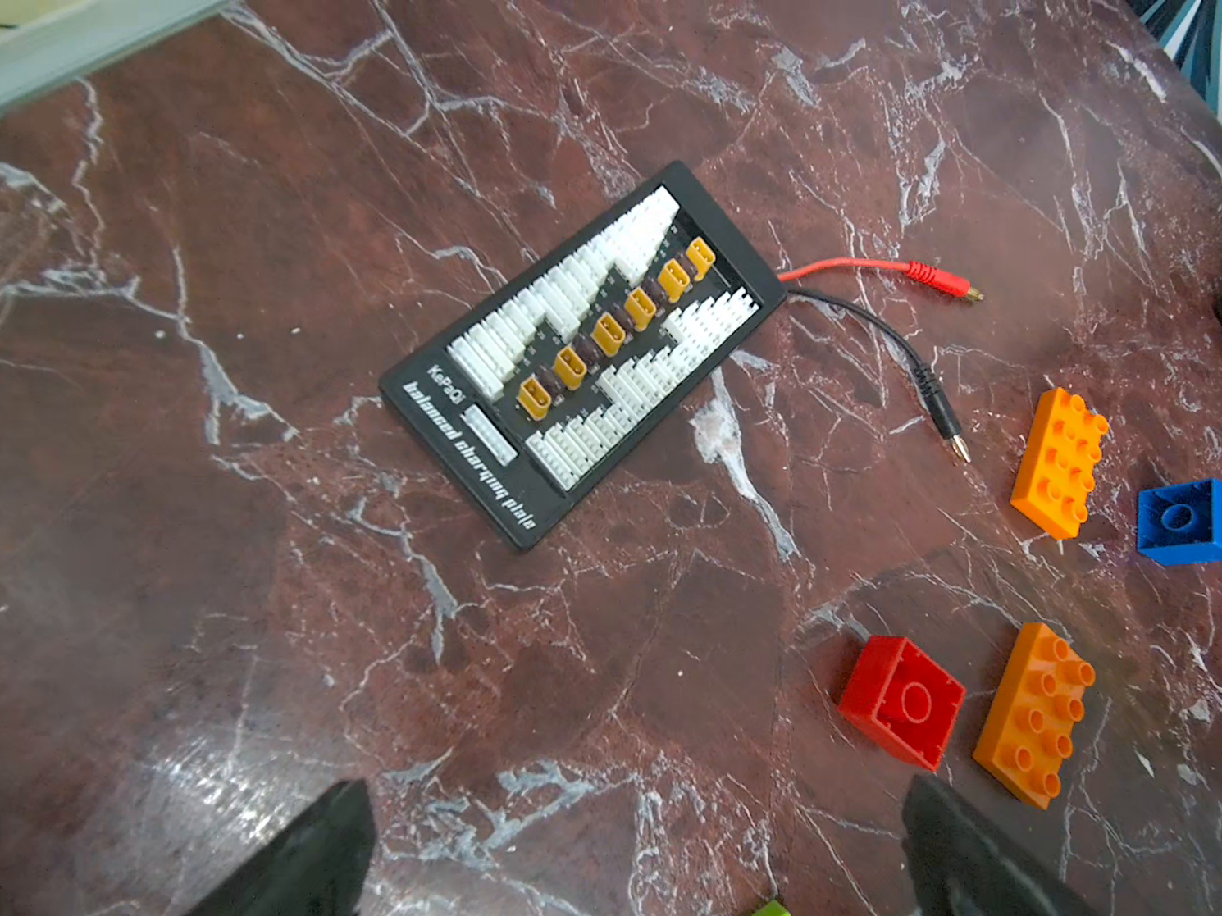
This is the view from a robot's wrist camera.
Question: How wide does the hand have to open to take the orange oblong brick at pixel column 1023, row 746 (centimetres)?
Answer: 3.6 centimetres

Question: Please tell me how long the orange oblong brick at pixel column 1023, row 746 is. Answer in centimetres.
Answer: 6.4 centimetres

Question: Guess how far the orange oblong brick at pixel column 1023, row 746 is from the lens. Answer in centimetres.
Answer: 21.9 centimetres

